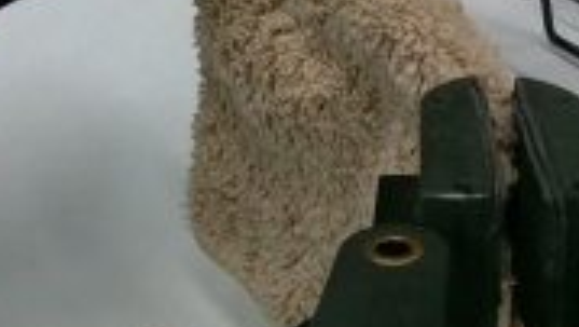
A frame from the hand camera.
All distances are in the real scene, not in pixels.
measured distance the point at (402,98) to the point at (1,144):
30.0 cm
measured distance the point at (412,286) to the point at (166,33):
35.3 cm
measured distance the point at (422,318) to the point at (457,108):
4.2 cm
